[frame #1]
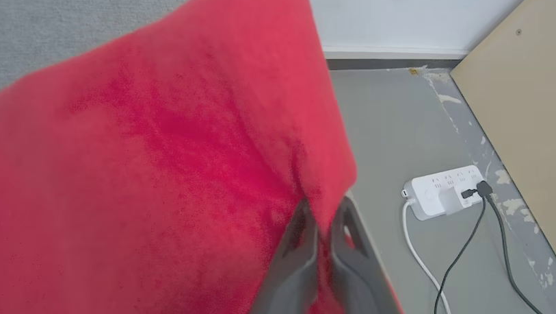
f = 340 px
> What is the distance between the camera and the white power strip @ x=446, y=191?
594 mm
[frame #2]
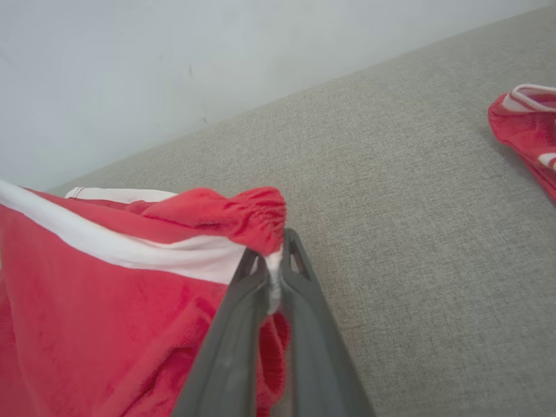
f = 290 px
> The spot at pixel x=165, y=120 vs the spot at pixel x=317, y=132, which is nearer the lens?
The spot at pixel x=317, y=132
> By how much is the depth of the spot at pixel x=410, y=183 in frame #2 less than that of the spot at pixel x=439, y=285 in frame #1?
340 mm
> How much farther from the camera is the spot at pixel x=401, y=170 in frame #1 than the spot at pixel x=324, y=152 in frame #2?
390 mm
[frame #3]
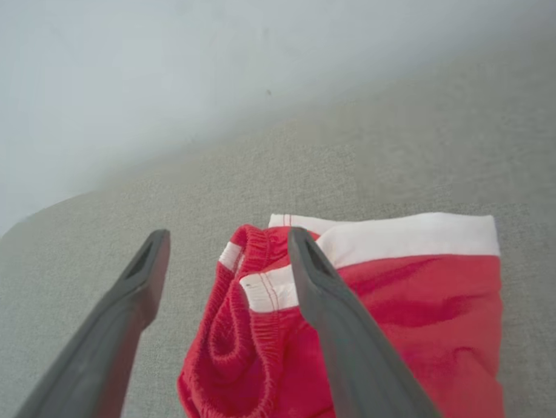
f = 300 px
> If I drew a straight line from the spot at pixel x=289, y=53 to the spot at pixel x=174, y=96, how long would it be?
167 mm
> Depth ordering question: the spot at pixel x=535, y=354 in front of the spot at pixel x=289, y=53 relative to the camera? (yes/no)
Yes
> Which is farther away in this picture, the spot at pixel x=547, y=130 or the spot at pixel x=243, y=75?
The spot at pixel x=243, y=75
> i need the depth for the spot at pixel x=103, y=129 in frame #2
532 mm
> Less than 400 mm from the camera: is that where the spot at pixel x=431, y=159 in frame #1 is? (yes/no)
No
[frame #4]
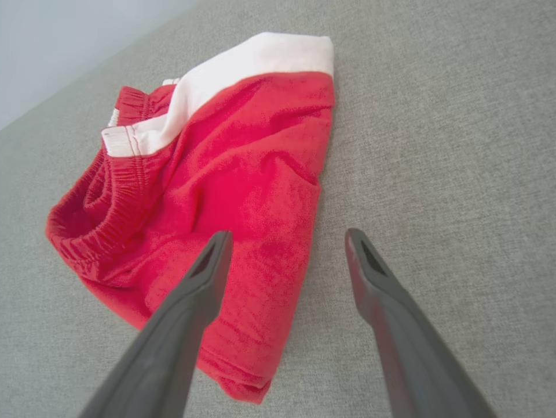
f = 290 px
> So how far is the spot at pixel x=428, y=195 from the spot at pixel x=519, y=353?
77 mm
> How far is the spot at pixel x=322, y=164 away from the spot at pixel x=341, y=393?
111 mm
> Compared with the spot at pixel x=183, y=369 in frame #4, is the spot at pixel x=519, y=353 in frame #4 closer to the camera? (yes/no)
No
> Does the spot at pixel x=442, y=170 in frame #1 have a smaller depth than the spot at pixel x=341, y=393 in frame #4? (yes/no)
No
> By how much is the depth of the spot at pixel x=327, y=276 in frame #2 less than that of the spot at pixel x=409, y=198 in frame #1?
422 mm
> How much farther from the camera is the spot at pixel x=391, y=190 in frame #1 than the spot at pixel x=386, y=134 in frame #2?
363 mm
